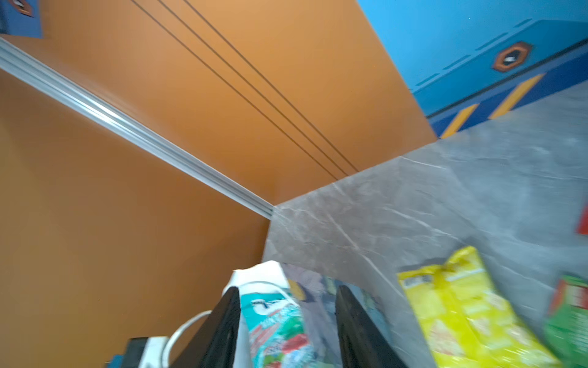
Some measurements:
<question>How far must the end effector move forward until its tips are level with the yellow snack packet at column 476, row 335?
[A] 4.4 cm
[B] 6.6 cm
[C] 9.9 cm
[D] 2.9 cm</question>
<answer>[C] 9.9 cm</answer>
<question>Compared with the jaws, is the yellow snack packet at column 476, row 335 on the left or the right?
[A] right
[B] left</question>
<answer>[A] right</answer>
